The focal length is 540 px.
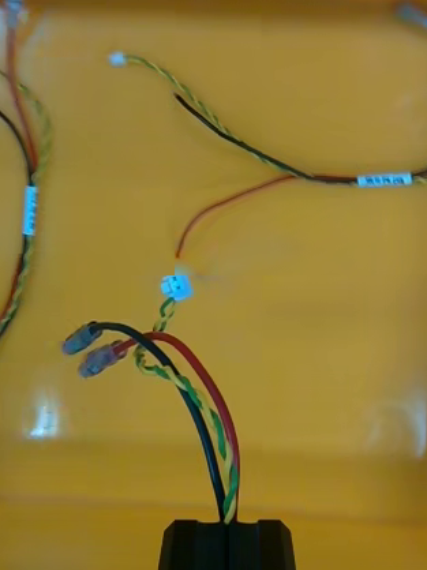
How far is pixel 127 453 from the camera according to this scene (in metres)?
0.30

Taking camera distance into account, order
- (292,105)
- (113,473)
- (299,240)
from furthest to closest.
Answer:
(113,473)
(299,240)
(292,105)

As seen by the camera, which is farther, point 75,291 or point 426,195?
point 75,291

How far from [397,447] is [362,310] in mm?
85

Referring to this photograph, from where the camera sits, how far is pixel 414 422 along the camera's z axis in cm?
28.6

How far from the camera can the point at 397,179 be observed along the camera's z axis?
0.787 feet

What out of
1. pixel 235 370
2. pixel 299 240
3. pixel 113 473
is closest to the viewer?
pixel 299 240

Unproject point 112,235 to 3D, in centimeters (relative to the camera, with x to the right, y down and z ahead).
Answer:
(-4.8, -2.4, 26.0)

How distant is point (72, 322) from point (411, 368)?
0.574ft

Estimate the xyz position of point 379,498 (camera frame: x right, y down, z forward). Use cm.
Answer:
(9.5, 12.1, 30.4)

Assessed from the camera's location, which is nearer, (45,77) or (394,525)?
(45,77)

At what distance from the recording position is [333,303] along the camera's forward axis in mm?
265

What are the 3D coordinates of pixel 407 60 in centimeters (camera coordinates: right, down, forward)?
(8.3, -9.7, 22.7)

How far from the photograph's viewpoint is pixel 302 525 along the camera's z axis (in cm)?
30.6

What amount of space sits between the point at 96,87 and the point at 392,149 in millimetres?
135

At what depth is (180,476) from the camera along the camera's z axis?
306 millimetres

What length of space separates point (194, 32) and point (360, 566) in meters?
0.28

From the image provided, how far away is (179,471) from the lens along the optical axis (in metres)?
0.30

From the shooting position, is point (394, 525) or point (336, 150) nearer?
point (336, 150)

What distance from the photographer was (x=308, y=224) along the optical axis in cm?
25.3

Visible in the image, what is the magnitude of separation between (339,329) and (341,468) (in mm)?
85

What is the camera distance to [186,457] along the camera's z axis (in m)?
0.30

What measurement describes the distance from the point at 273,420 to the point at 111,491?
10.4 centimetres
